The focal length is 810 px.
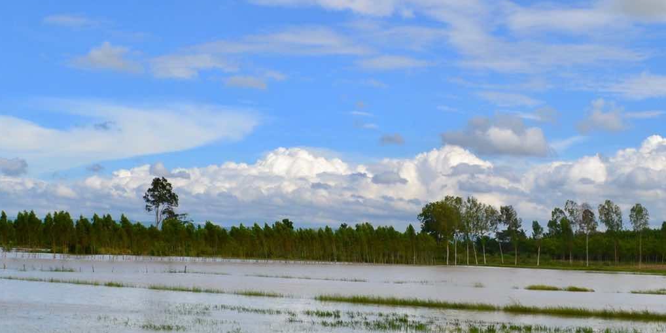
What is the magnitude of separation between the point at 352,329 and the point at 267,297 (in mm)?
19616

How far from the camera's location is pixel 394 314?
3725 cm

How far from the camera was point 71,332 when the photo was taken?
2598 cm

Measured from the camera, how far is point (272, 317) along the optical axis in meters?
34.4

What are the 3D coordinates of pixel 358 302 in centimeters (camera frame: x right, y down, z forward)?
(142, 769, 4522)

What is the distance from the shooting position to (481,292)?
6060 centimetres

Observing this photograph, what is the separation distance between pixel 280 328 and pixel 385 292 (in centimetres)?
2810

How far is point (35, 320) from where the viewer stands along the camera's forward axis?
29838 mm

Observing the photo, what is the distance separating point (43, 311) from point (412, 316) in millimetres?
15932

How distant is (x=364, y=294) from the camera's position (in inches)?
2158

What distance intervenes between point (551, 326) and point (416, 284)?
42.1 m

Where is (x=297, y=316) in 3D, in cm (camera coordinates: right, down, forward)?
(-152, 657, 3491)

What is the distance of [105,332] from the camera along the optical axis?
26.4 metres

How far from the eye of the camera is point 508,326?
31.6 m

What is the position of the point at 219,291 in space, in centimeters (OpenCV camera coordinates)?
(-759, 838, 5371)

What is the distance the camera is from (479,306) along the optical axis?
4258cm

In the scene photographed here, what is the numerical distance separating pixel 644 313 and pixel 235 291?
1064 inches
